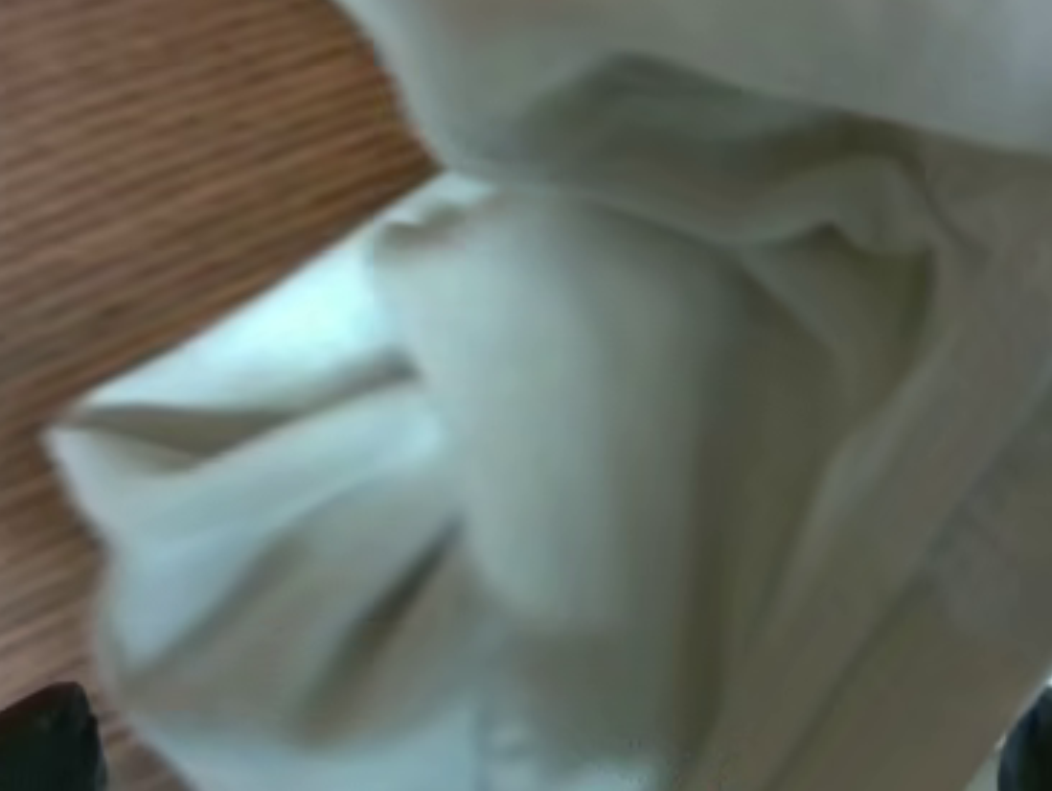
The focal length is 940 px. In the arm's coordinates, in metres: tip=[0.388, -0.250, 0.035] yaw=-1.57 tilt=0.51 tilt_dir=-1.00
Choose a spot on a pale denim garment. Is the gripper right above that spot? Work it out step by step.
Pale denim garment: at (636, 510)
Where the gripper would land: (446, 612)
Offset right in the picture ≈ 0.025 m
Offset up in the picture ≈ 0.013 m
Picture right, in the arm's axes = (cos(yaw), sin(yaw)) = (cos(-1.57), sin(-1.57)) = (0.001, -1.000)
Picture up, in the arm's axes = (-sin(yaw), cos(yaw)) = (1.000, 0.001)
Move = offset right * picture right + offset up * picture up = 0.025 * (0.001, -1.000) + 0.013 * (1.000, 0.001) = (0.013, -0.025) m
Target = tip + move = (0.388, -0.250) + (0.013, -0.025) = (0.401, -0.275) m
Distance to move = sqrt(0.013^2 + (-0.025)^2) = 0.028 m
Lined up (within 0.02 m)? 0.028 >= 0.02, so no
